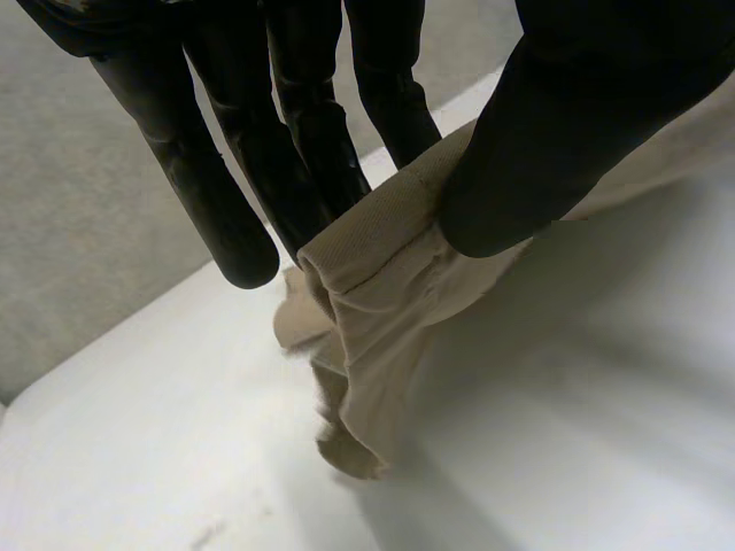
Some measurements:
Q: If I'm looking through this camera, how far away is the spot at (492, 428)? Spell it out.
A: Thirty centimetres.
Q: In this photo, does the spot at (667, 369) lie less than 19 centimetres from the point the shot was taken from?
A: No.
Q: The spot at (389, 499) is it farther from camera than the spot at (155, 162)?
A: No.
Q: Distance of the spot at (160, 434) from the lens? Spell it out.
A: Forty-six centimetres.
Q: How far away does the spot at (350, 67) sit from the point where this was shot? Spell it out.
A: Eighty-eight centimetres.
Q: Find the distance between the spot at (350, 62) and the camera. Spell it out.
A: Eighty-seven centimetres.
